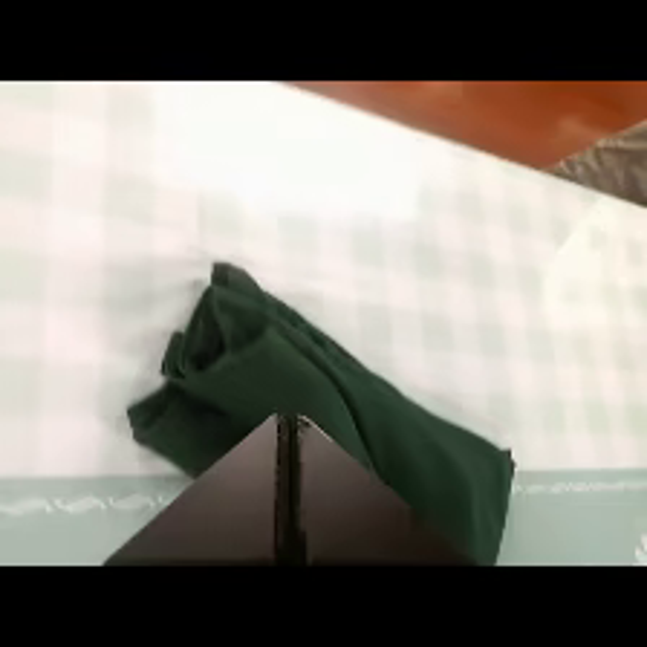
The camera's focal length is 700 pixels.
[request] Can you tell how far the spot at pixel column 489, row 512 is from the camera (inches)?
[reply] 22.6
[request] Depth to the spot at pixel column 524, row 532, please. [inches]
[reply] 25.5
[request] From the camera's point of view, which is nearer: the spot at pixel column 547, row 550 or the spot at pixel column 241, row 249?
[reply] spot at pixel column 241, row 249
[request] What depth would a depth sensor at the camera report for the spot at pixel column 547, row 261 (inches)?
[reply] 30.8
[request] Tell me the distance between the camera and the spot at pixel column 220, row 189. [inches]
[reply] 22.4
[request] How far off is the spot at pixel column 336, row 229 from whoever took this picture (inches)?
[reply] 24.6
